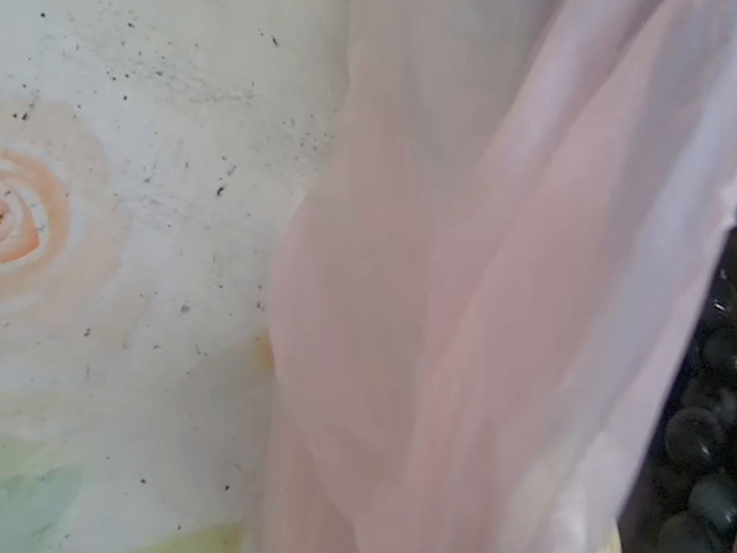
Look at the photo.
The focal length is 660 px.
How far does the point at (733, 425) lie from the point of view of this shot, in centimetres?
around 20.9 centimetres
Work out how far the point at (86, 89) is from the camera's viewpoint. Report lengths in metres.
around 0.208 metres
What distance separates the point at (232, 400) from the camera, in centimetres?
around 19.9 centimetres
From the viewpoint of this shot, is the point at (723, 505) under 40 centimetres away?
yes
